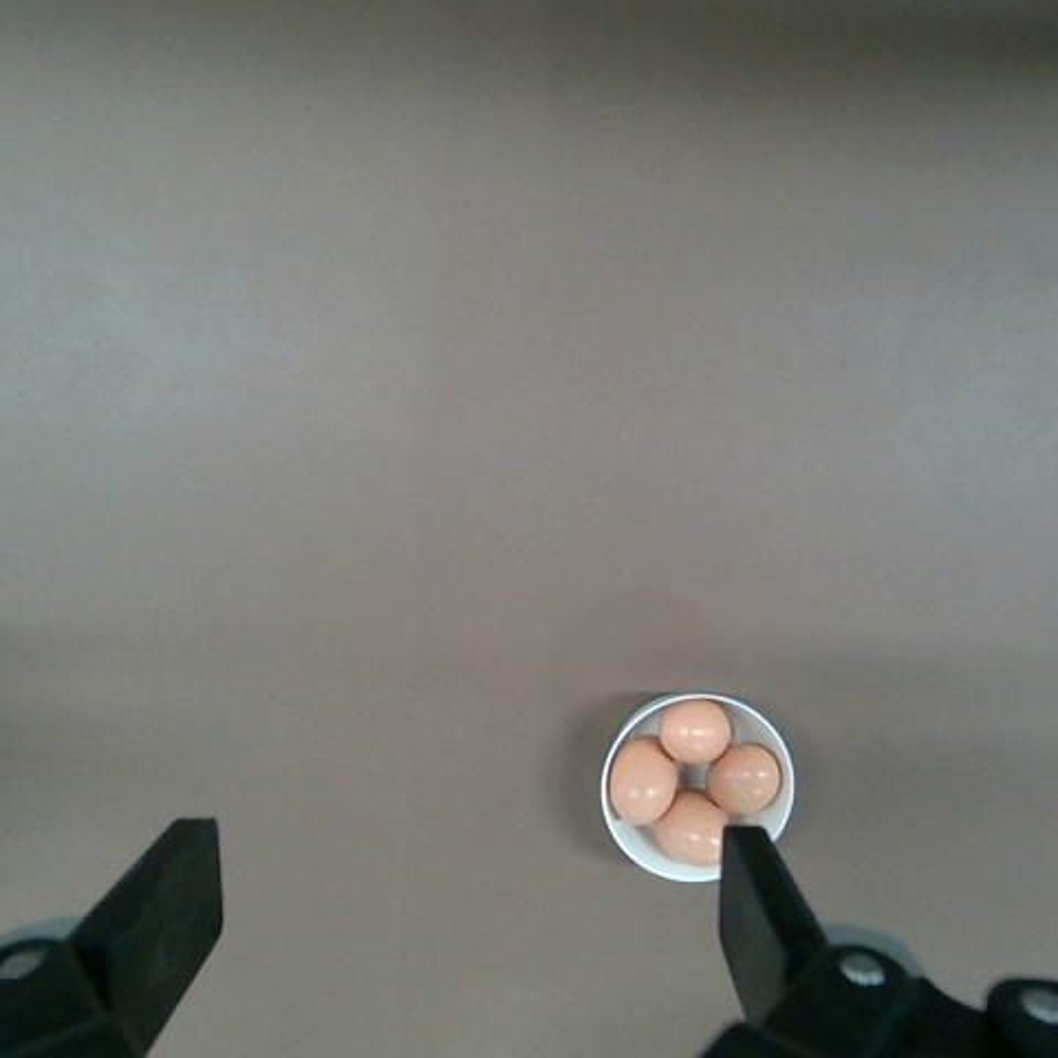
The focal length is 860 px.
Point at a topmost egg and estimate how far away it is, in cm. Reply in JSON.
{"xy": [693, 726], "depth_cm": 51.4}
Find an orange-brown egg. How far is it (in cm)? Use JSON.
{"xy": [644, 772], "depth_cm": 51.7}
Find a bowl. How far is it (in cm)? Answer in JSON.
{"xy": [633, 838], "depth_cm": 52.7}
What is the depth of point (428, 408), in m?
0.542
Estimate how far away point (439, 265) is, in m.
0.535
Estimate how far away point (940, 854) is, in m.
0.574
